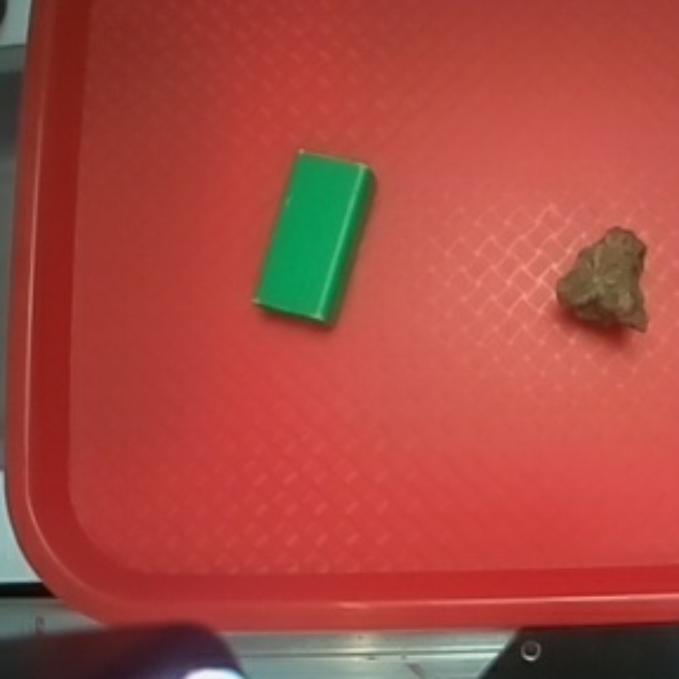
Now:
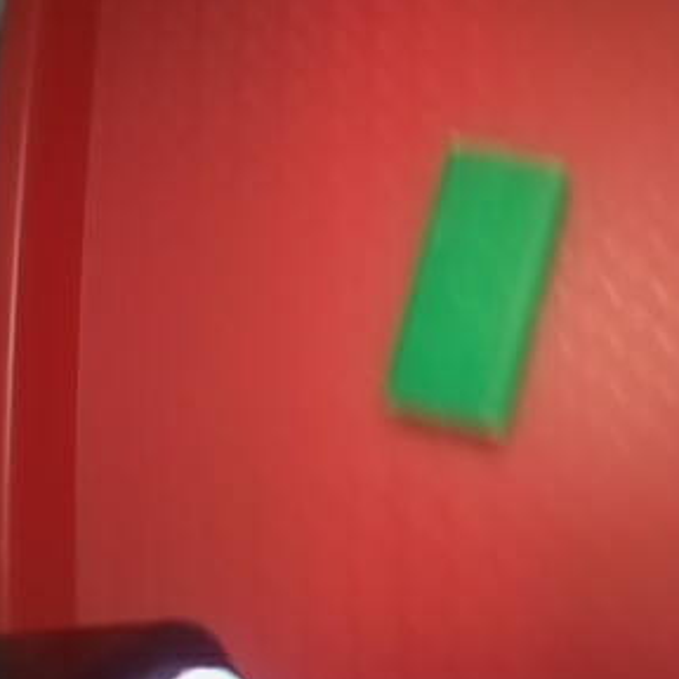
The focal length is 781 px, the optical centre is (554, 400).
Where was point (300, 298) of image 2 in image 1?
[209, 248]
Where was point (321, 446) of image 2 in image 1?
[221, 340]
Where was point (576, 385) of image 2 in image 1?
[379, 300]
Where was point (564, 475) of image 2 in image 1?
[371, 356]
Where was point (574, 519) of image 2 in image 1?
[376, 384]
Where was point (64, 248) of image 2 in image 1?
[62, 217]
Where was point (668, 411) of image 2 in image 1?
[437, 317]
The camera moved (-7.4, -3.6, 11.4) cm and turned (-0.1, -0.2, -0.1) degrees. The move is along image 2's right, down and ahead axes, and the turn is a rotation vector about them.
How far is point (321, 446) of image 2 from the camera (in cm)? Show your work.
Same point in image 1: (221, 340)
Lens distortion: small
Corrected for the turn = (221, 340) rotated by (0.1, 0.2, 0.1) degrees = (224, 338)
Disparity in y = 338 − 446 = -108 px
Pixels from centre = 338 − 400 = -62 px
Depth = (focal length × move down − pixels from centre × move ahead) / disparity = (781 × (-3.6) − (-62) × 11.4) / (-108) = (-2811.6 − (-706.8)) / (-108) = -2104.8 / (-108) = 19.5 cm
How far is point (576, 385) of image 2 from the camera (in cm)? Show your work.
Same point in image 1: (379, 300)
Lens distortion: small
Corrected for the turn = (379, 300) rotated by (0.1, 0.2, 0.1) degrees = (382, 298)
Disparity in x = 382 − 576 = -194 px
Pixels from centre = 382 − 554 = -172 px
Depth = (focal length × move right − pixels from centre × move ahead) / disparity = (781 × (-7.4) − (-172) × 11.4) / (-194) = (-5779.4 − (-1960.8)) / (-194) = -3818.6 / (-194) = 19.7 cm
